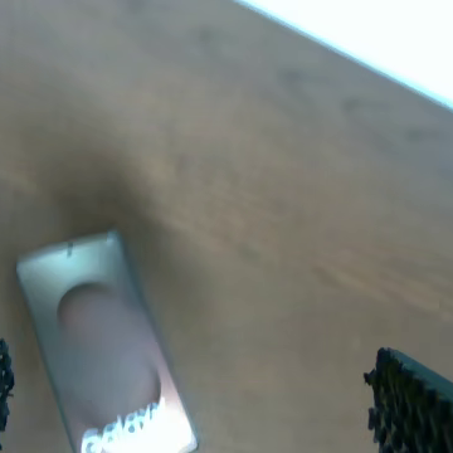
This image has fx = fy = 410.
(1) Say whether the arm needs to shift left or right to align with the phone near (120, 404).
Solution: left
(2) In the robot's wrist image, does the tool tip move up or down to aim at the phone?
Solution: down
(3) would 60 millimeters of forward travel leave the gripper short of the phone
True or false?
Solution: true
